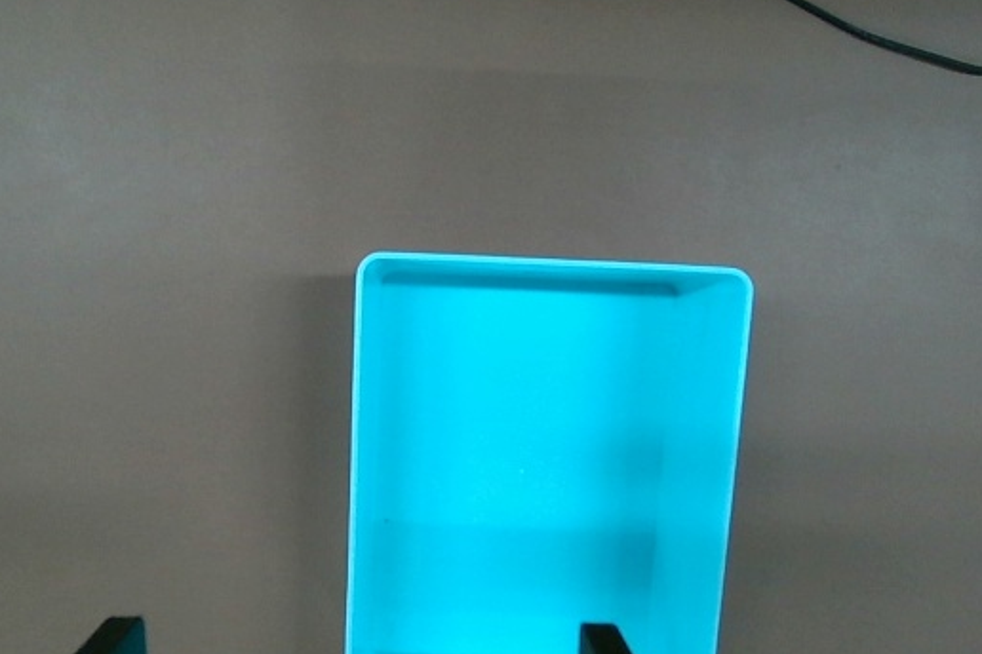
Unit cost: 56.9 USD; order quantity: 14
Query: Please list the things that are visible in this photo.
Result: A blue bin, a black cable and two dark gripper tips.
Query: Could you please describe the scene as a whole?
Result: An empty, bright blue rectangular bin rests on a plain grey-brown surface. Two dark gripper tips appear at the bottom edge, one of them over the bin. A black cable crosses the upper right corner.
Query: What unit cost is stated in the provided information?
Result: 56.9 USD
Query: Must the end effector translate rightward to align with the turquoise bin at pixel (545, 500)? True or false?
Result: True.
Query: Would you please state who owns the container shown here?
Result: The photo does not show who owns it.
